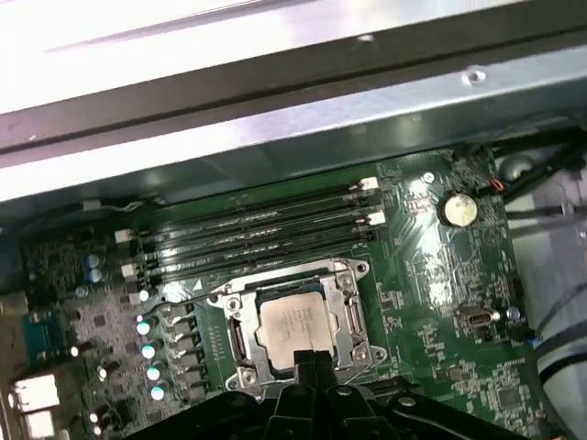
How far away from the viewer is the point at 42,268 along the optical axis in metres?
0.23

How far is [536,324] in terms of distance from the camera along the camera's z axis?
0.783ft

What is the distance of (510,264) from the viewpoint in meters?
0.23

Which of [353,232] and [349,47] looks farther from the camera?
[353,232]

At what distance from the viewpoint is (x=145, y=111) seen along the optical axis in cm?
7.7

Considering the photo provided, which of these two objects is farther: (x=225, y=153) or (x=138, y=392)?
(x=138, y=392)

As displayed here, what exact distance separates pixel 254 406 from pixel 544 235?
0.753 feet

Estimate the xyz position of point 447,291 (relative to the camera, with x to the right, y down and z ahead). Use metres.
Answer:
(0.097, 0.042, 0.227)

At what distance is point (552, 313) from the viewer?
0.24 m

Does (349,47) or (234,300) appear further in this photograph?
(234,300)

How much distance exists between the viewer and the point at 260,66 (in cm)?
7.7

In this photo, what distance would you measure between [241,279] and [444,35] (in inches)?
7.06

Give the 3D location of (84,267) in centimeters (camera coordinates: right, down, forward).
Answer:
(-13.1, 2.8, 22.9)

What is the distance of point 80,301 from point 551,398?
1.032 ft

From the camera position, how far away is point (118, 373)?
22.9cm

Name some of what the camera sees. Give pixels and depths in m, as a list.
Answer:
- green motherboard (432, 266): 0.227 m
- cpu (293, 324): 0.219 m

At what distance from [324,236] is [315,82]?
0.15 meters

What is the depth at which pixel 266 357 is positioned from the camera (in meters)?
0.22
